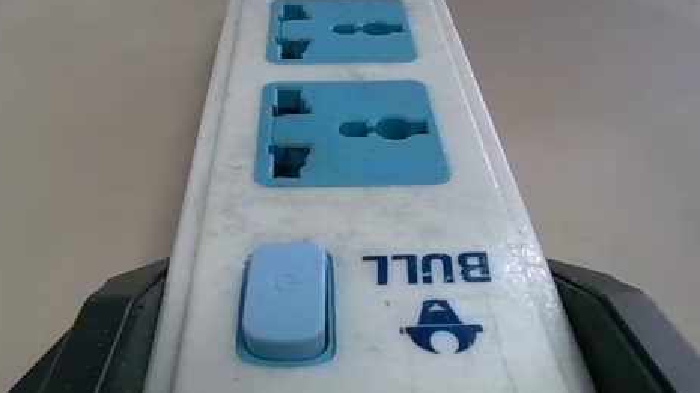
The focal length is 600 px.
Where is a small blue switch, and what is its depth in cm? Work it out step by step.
Pixel: (285, 324)
Opposite edges: (243, 304), (327, 304)
Span in pixels = 327 - 243 = 84 px
True span ~ 1.1 cm
Depth = focal length * true span / span in pixels = 600 * 1.1 / 84 = 7.9 cm
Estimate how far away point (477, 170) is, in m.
0.102
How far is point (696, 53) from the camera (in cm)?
18.2
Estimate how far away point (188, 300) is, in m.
0.083
